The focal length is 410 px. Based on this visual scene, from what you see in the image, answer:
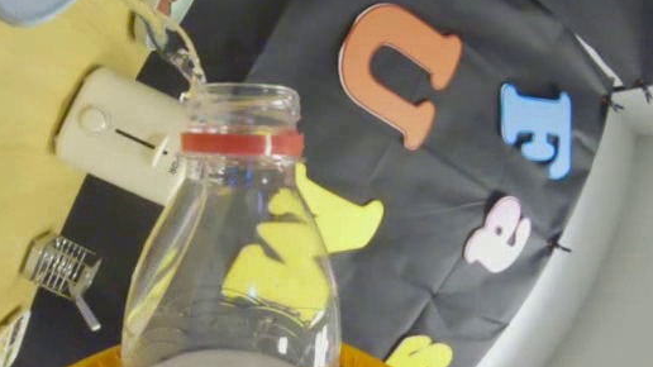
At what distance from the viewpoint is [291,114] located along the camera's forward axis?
4.04 inches

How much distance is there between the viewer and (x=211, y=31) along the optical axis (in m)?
0.71

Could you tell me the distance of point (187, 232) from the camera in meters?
0.09

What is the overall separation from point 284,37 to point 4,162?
2.038ft

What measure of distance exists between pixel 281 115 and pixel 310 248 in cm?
3.8

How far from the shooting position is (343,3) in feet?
2.64

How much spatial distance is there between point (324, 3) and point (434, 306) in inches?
36.64

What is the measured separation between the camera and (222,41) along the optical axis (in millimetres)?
725

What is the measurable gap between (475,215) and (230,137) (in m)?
1.08

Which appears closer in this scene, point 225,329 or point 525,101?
point 225,329

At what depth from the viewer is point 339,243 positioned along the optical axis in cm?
93.3

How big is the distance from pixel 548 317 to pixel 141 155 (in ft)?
5.49

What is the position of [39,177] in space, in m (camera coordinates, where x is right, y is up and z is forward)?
(-0.312, 0.007, 0.378)

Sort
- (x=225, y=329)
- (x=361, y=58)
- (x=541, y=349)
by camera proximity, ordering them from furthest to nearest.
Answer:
(x=541, y=349)
(x=361, y=58)
(x=225, y=329)

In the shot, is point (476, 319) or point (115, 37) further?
point (476, 319)

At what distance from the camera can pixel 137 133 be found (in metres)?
0.38

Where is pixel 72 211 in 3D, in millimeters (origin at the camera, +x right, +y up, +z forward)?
(-480, -65, 685)

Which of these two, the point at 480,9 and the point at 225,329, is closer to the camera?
the point at 225,329

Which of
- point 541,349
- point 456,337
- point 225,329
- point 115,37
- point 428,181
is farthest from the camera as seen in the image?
point 541,349

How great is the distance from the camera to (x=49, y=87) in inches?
11.46

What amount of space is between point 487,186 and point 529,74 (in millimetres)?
395

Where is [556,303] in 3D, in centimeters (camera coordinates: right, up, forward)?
(96.8, -53.7, 144.1)

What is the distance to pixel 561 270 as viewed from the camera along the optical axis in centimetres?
139.3
